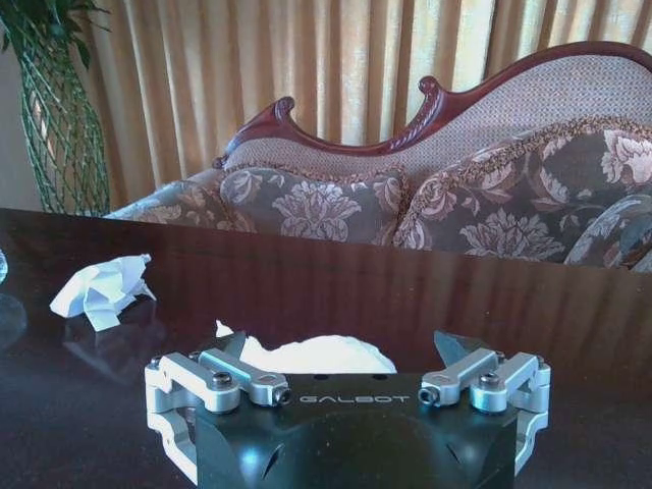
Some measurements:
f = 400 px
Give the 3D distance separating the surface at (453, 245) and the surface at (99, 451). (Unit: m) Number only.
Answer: 1.20
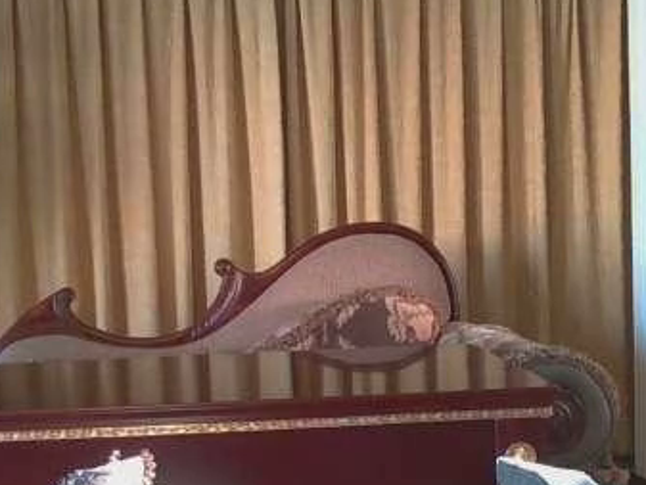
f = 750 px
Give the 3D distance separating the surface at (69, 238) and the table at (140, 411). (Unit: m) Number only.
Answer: 2.26
